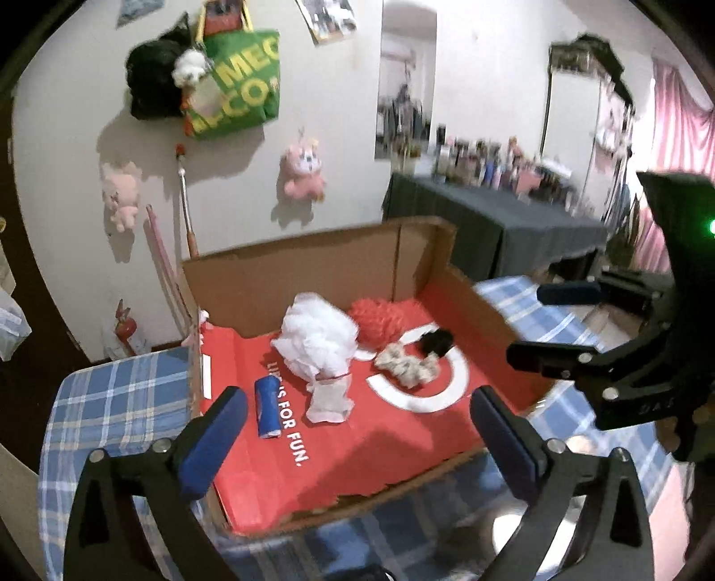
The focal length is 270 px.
If the gripper were lined up over the blue roll but meant to reach the black scrunchie located at [436, 342], which way should it shift in the image, left or right?

right

Which way, right or left, would the blue roll travel in the picture if someone kicked it straight away from the beige scrunchie located at [408, 363]?

left

